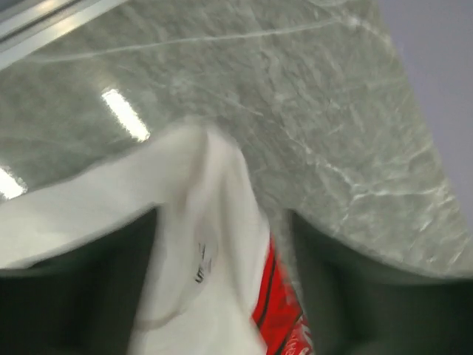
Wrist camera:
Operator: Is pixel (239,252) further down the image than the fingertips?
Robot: Yes.
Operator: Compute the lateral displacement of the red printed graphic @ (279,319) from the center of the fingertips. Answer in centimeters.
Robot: Roughly 5.7 cm right for the red printed graphic @ (279,319).
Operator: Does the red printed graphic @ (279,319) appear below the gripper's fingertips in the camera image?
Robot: Yes.
